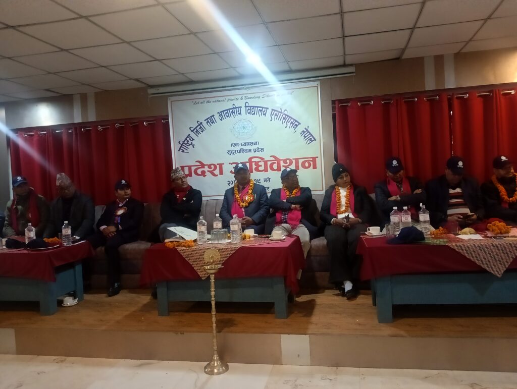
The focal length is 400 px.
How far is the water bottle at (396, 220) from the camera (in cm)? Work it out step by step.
Edge pixels: (395, 206), (395, 235)
Physical size ≈ 22.5 cm
Size in pixels = 235 − 206 = 29 px
Distance from the camera = focal length × physical size ÷ size in pixels = 400 × 22.5 ÷ 29 = 310.3 cm
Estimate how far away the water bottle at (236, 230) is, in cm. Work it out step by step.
Edge pixels: (235, 214), (236, 243)
Physical size ≈ 24.4 cm
Size in pixels = √((236 − 235)² + (243 − 214)²) = 29 px
Distance from the camera = focal length × physical size ÷ size in pixels = 400 × 24.4 ÷ 29 = 336.6 cm
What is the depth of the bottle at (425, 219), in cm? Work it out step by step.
Edge pixels: (425, 205), (424, 233)
Physical size ≈ 21.4 cm
Size in pixels = √((425 − 424)² + (233 − 205)²) = 28 px
Distance from the camera = focal length × physical size ÷ size in pixels = 400 × 21.4 ÷ 28 = 305.7 cm
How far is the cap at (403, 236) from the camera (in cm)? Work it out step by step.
Edge pixels: (387, 240), (425, 238)
Physical size ≈ 29.2 cm
Size in pixels = √((425 − 387)² + (240 − 238)²) = 38 px
Distance from the camera = focal length × physical size ÷ size in pixels = 400 × 29.2 ÷ 38 = 307.4 cm
